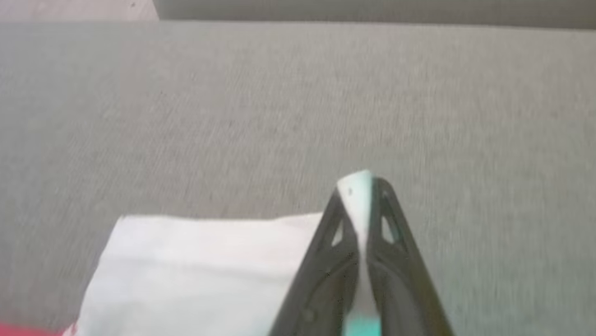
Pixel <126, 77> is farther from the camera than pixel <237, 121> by 5.1 cm.
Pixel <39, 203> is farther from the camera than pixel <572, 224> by 8.6 cm.
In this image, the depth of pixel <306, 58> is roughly 28.5 cm.
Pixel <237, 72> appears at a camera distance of 29.2 cm.
